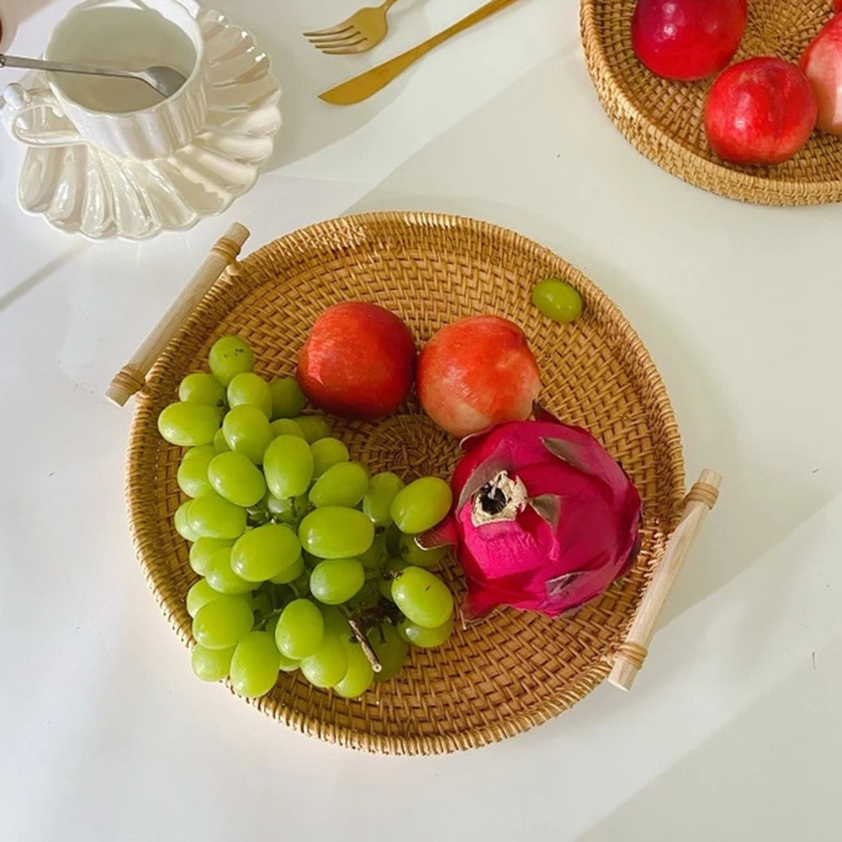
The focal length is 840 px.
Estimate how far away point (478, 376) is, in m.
0.608
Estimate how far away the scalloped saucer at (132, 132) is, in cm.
70.5
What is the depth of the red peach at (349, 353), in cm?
62.0
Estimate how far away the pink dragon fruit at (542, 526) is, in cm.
52.2
